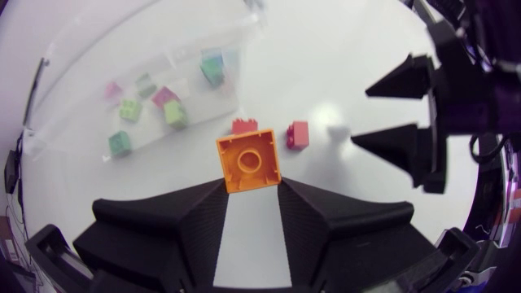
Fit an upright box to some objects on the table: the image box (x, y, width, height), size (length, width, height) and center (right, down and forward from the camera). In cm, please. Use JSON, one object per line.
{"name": "red toy block", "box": [287, 121, 22, 29], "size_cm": [3.1, 2.5, 3.1], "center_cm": [4.7, -1.1, 23.9]}

